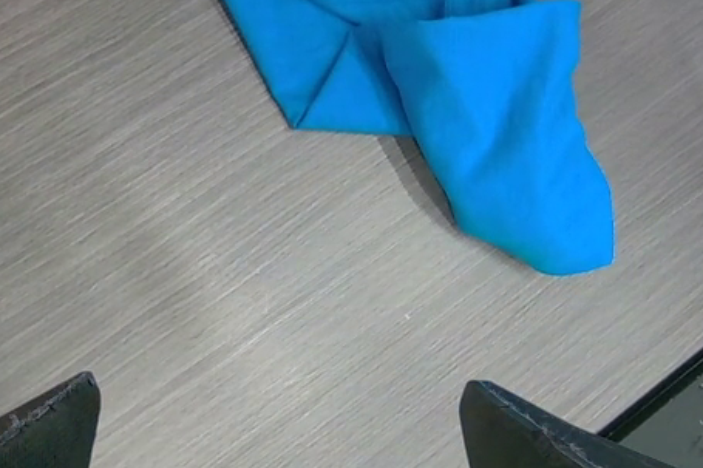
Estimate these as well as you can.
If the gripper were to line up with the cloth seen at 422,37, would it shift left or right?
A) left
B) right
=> B) right
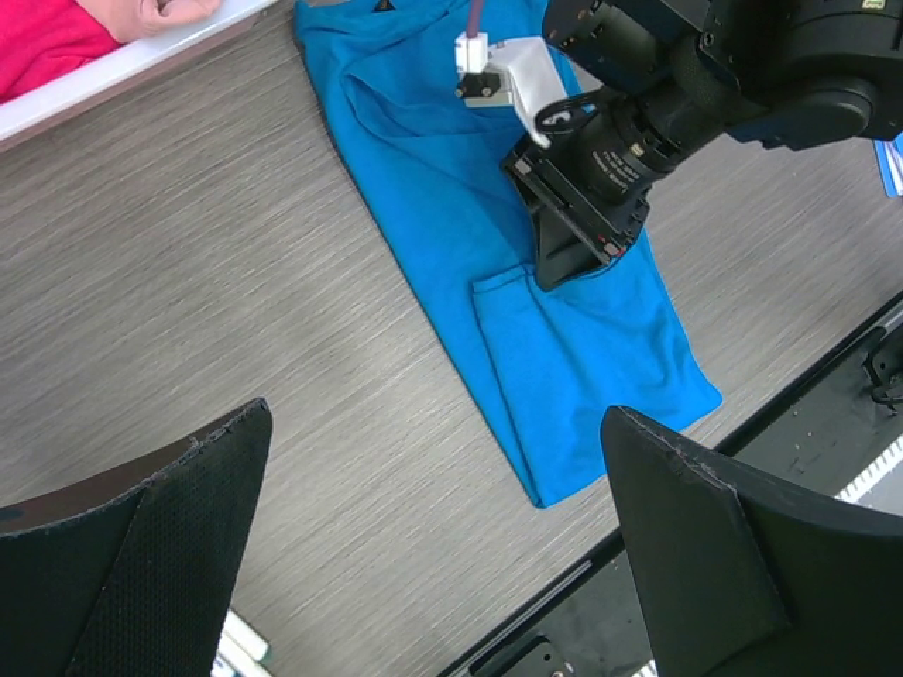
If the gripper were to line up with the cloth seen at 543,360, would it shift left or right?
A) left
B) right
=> B) right
